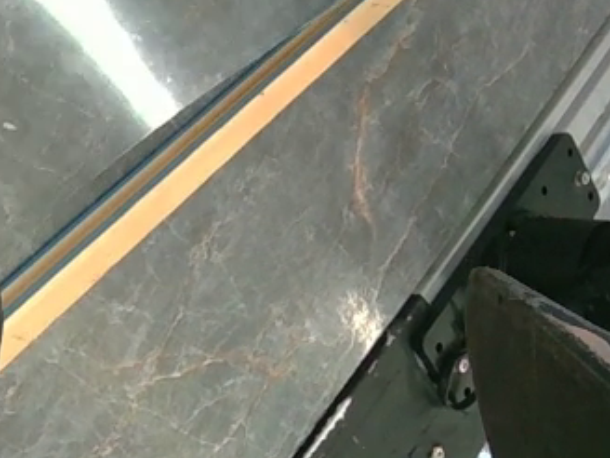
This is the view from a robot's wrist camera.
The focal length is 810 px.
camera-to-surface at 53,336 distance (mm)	335
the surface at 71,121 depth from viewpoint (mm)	335
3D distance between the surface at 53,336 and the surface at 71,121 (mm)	91
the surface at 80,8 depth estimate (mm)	335
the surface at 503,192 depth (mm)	533
